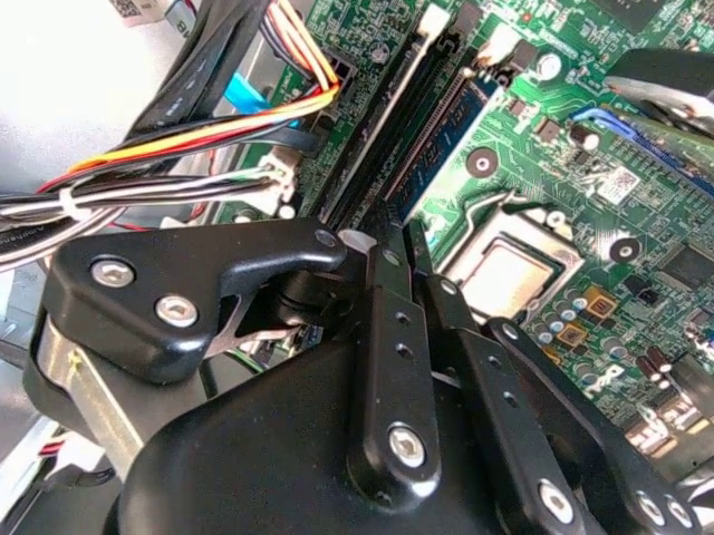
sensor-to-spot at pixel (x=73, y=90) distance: 17.4 cm.
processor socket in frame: Yes.
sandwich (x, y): No sandwich in this image.
